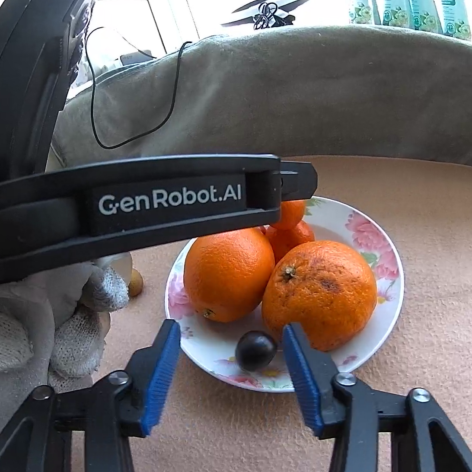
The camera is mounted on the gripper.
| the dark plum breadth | 0.9 inches |
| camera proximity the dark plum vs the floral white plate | the dark plum |
